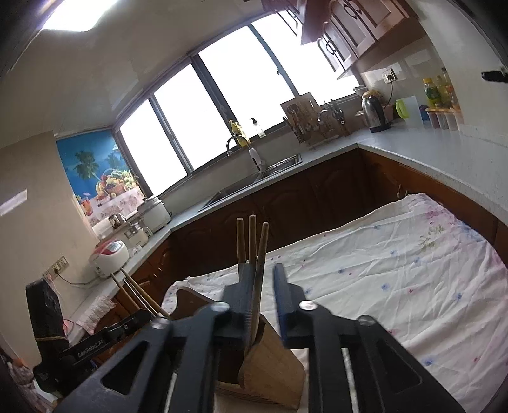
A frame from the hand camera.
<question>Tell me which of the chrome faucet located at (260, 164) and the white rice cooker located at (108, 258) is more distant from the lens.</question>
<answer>That's the chrome faucet.</answer>
